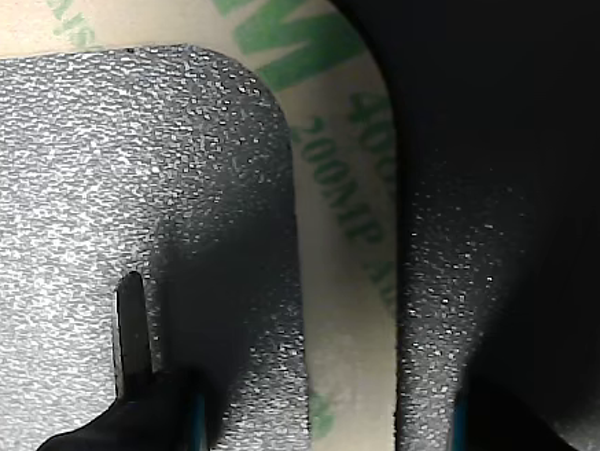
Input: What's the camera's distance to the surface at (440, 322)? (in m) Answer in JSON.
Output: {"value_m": 0.113}
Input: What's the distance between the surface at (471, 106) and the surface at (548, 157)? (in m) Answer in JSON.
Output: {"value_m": 0.011}
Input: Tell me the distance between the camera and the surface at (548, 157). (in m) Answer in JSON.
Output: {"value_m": 0.101}
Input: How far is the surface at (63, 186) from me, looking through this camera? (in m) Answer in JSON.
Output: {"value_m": 0.107}
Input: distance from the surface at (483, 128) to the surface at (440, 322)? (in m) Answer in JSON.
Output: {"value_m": 0.026}
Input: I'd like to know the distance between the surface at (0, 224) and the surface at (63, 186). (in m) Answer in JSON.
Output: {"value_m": 0.011}
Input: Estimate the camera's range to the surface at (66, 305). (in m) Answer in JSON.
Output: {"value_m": 0.116}
